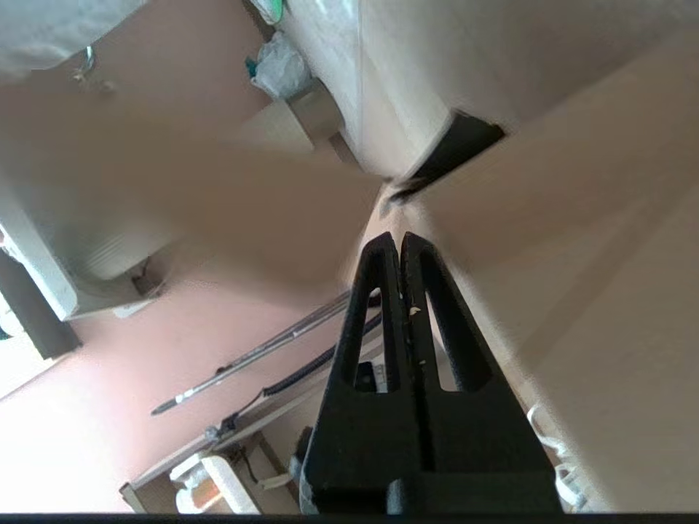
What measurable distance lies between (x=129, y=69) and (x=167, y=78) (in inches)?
5.37

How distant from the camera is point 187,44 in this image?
1581mm

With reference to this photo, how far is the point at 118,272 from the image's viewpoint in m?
1.309

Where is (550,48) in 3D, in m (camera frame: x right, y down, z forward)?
(0.110, -0.117, 0.252)

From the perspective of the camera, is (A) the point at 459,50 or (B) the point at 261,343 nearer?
(A) the point at 459,50

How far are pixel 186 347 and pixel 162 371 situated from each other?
112mm

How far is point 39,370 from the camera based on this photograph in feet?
5.059

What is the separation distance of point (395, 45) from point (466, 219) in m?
0.422

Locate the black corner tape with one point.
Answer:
[456,146]

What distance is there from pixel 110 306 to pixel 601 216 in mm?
1359

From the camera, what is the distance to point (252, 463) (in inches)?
51.98

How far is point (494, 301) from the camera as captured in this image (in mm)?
132

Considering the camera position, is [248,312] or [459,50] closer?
[459,50]

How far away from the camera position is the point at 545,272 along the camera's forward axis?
13.2 cm

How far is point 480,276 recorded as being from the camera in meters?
0.133

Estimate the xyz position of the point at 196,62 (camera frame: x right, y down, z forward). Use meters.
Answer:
(-0.512, -0.669, 1.579)

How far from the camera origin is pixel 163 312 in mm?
1539

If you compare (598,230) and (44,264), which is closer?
(598,230)
